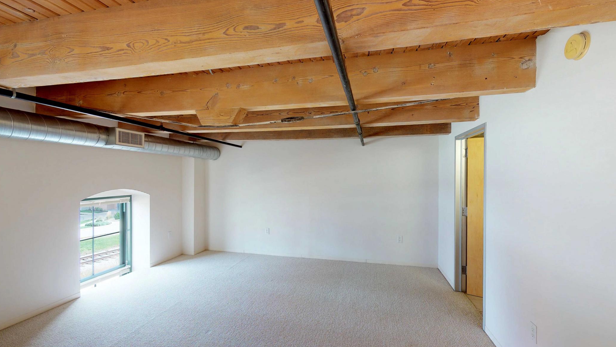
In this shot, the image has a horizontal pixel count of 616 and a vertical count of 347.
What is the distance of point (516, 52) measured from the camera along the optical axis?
5.42 feet

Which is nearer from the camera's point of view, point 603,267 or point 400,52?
point 603,267

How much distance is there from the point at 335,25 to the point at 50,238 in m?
3.88

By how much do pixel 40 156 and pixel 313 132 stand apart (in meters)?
3.32

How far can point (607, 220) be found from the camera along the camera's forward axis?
3.85 ft

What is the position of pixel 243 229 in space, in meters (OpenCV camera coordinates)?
(-1.28, 1.12, 4.97)

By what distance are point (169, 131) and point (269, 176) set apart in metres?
2.17

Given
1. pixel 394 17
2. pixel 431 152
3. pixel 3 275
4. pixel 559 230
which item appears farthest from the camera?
pixel 431 152

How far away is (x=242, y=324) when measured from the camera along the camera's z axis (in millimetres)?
2590

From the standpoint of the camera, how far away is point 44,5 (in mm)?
1273

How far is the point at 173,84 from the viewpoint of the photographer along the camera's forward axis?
2167 mm

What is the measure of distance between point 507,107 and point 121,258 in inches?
219

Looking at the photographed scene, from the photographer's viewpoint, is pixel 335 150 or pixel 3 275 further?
pixel 335 150

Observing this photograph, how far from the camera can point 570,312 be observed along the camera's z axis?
1379 mm

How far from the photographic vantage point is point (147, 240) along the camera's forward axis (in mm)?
4220

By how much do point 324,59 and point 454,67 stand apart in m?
0.89

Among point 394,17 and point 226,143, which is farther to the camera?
point 226,143

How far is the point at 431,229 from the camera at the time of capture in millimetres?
4079

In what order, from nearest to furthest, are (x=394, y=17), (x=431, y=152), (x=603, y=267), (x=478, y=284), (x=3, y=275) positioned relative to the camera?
(x=394, y=17) → (x=603, y=267) → (x=3, y=275) → (x=478, y=284) → (x=431, y=152)

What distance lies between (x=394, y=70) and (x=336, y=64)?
0.82m

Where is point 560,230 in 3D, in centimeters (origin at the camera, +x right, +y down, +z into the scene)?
(149, 34, 145)

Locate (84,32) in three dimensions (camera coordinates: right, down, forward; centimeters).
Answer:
(-114, -72, 132)

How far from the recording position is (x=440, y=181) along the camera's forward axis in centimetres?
397
